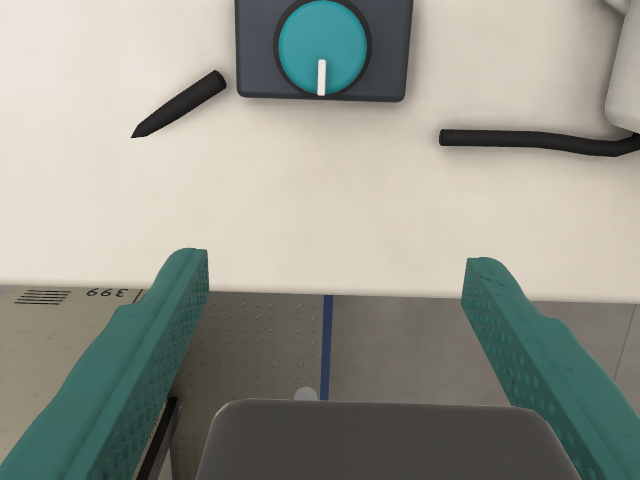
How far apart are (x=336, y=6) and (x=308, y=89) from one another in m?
0.043

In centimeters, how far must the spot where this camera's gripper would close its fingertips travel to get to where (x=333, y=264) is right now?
19.8

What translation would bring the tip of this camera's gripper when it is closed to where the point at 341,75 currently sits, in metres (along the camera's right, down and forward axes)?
(0.006, -0.098, 0.109)

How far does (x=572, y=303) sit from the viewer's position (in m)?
1.214

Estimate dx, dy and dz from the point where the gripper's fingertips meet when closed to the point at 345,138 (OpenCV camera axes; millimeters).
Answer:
(11, -76, 165)

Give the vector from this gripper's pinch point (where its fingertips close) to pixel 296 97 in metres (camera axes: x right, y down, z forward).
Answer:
(-0.019, -0.095, 0.143)

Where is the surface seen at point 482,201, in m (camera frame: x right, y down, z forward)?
(0.107, -0.025, 0.348)

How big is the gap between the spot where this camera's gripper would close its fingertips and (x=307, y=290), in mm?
209

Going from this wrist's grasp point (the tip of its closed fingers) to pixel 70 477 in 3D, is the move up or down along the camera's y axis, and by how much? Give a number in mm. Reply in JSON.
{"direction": "down", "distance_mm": 24}

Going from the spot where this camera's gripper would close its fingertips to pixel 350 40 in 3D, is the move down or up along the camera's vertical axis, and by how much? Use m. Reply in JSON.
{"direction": "up", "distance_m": 0.114}

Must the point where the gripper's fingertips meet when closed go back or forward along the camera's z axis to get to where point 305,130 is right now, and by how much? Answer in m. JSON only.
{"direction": "forward", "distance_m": 0.163}

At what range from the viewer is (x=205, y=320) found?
104.9cm

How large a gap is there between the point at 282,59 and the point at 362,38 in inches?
1.67

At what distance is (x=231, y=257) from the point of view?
0.364 m

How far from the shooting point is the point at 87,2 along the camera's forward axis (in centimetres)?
30.4

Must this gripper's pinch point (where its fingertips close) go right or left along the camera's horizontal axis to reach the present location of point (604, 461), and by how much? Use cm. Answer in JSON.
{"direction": "right", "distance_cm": 4.2}

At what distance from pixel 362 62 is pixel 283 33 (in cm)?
4.3

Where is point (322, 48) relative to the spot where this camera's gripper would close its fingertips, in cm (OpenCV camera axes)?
(-0.4, -11.0, 10.4)

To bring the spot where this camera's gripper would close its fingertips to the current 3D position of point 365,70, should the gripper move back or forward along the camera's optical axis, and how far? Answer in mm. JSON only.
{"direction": "forward", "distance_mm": 134}

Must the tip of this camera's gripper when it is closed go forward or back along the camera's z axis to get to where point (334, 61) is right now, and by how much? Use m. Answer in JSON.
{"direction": "forward", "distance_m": 0.106}
